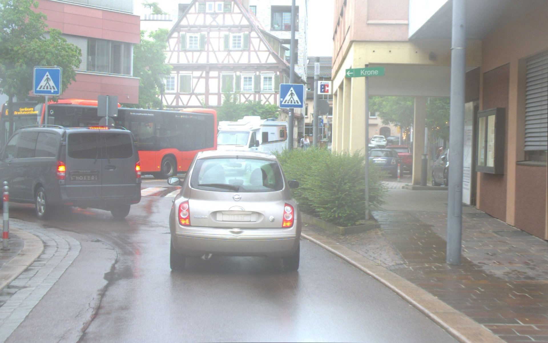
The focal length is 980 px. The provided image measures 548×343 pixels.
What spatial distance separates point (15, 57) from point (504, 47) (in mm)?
16725

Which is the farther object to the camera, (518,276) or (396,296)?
(518,276)

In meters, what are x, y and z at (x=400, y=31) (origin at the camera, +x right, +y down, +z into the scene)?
(2.64, -2.80, 20.11)

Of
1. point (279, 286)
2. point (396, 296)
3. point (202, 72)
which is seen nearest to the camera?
point (396, 296)

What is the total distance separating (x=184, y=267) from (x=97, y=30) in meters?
34.1

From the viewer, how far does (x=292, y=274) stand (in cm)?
1178

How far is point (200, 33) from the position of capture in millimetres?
70736

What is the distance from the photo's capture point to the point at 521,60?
1728 centimetres

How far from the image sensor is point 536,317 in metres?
8.92

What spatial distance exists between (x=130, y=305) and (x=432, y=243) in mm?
6165

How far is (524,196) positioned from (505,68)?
3109mm

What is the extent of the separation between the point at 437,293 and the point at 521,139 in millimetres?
7462

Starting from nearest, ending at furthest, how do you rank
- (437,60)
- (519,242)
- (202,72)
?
(519,242) → (437,60) → (202,72)

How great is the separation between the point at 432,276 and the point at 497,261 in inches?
62.0

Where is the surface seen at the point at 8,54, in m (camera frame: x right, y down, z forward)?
(-8.46, -3.63, 31.43)

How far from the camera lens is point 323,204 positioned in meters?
17.5

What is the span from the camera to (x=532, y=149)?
55.0 feet

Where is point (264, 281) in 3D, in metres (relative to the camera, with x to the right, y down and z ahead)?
(-0.09, 1.34, 11.73)

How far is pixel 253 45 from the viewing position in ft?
229

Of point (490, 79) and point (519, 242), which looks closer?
point (519, 242)

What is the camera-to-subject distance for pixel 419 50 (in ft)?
66.2

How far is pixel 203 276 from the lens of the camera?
11962mm
